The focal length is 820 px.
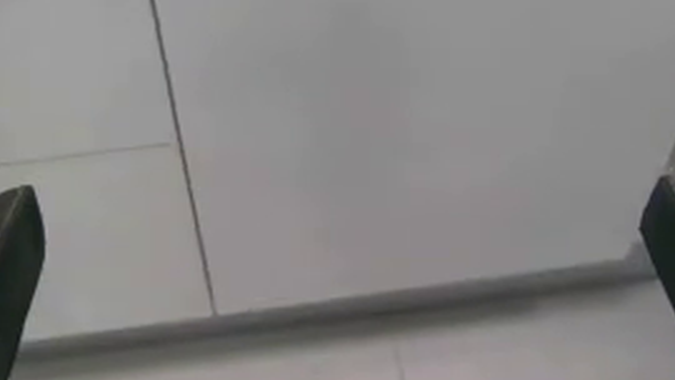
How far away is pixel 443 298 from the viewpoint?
0.877m

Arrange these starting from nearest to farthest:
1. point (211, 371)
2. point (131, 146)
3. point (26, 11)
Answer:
point (26, 11) < point (131, 146) < point (211, 371)

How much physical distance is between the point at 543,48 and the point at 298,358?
1.327 feet

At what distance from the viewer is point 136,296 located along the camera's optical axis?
69.2 centimetres

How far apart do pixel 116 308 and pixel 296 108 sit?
0.853ft

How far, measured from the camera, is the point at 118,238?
63.5cm

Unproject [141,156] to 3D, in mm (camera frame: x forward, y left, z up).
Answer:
(577, 141, 23)

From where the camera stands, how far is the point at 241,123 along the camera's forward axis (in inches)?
22.63

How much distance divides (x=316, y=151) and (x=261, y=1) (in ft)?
0.454

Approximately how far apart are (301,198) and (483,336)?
1.013 ft

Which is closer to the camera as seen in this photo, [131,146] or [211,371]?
[131,146]

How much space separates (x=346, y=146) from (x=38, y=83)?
222mm

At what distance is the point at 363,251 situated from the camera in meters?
0.707

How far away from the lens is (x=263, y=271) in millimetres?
700

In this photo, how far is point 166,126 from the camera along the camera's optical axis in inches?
22.16

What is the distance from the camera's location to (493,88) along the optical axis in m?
0.603

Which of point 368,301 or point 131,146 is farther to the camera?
point 368,301

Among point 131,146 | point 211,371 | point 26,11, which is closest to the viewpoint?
point 26,11

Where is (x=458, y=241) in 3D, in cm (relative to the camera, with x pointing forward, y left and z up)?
(72.6, -10.4, -4.6)

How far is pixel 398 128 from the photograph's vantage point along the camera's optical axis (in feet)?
2.006

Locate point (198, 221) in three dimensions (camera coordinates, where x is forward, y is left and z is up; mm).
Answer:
(640, 111, -25)

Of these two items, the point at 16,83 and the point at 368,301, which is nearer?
the point at 16,83

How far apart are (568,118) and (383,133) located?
0.482ft
